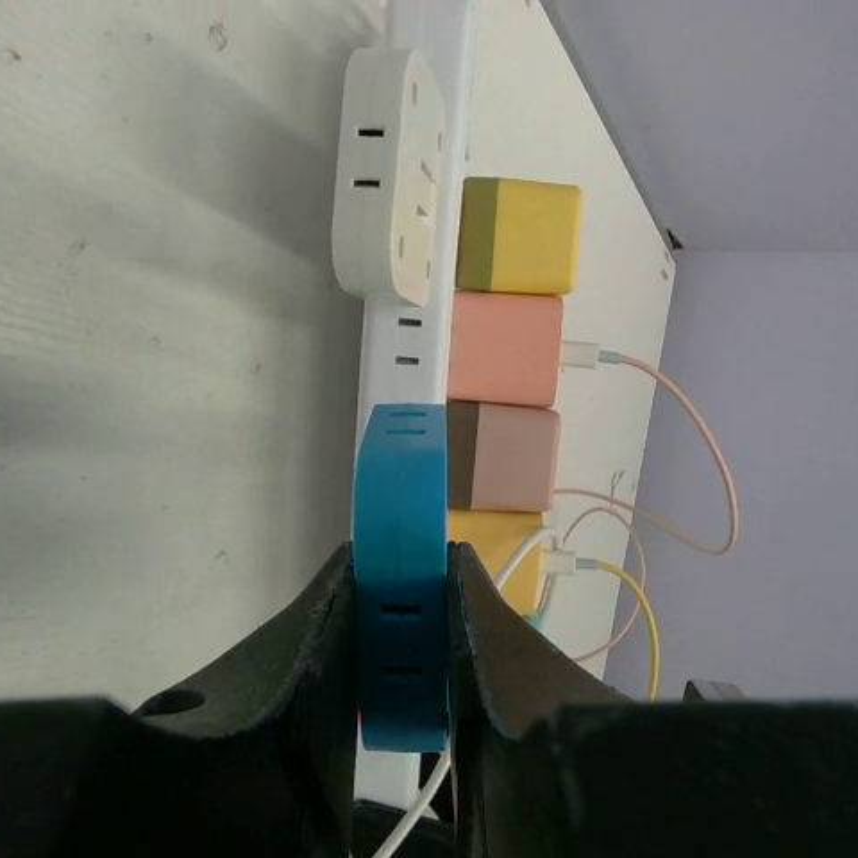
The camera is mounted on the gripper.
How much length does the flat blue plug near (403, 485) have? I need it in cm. I'd put the flat blue plug near (403, 485) at 6.8 cm.
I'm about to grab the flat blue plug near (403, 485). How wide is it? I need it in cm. About 1.6 cm.
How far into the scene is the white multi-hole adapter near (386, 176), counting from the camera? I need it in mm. Somewhere near 181 mm.
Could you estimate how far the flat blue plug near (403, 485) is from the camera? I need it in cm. 12.3 cm, roughly.
